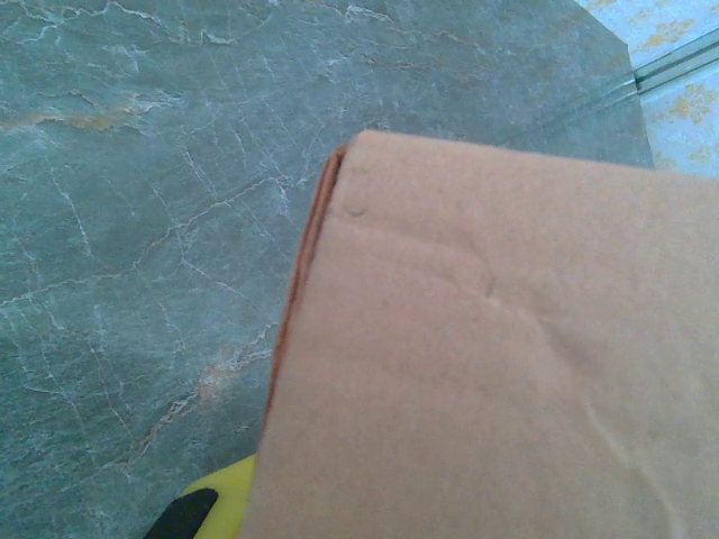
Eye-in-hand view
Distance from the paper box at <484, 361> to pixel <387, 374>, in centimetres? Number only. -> 0.8
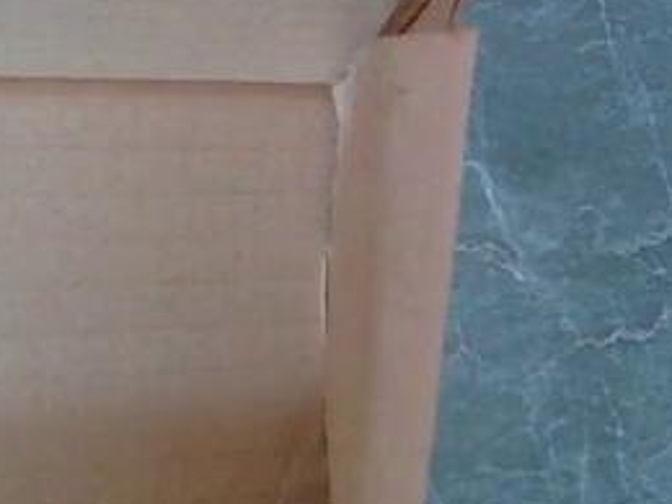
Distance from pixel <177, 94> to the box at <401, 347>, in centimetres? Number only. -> 5.2
